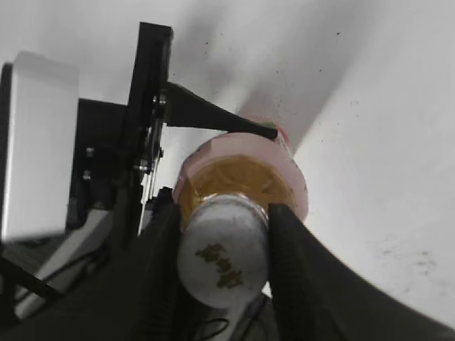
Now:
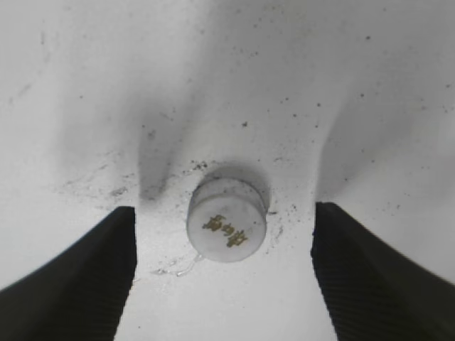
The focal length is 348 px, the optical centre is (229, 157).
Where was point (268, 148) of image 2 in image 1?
out of view
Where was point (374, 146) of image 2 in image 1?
out of view
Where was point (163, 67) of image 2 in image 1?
[434, 212]
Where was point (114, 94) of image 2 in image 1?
[410, 214]
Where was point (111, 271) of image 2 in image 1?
on the gripper
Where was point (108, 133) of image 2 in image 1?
[399, 227]
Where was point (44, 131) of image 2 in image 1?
[375, 218]
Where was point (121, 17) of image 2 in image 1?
[428, 193]
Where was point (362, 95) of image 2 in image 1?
out of view
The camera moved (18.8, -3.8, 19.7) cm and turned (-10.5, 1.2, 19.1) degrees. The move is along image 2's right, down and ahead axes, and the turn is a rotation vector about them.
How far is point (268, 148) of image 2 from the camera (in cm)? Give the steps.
Same point in image 1: out of view, so can't triangulate
Depth: about 12.0 cm
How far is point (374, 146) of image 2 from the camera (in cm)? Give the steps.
Same point in image 1: out of view, so can't triangulate
Depth: about 11.9 cm
